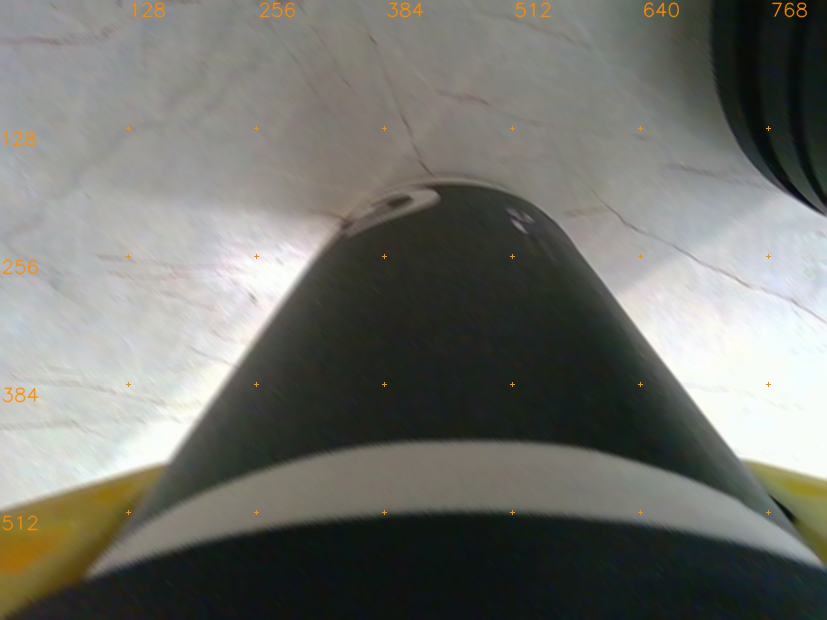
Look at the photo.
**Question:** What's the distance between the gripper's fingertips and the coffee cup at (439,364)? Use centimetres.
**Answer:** 4.2 cm

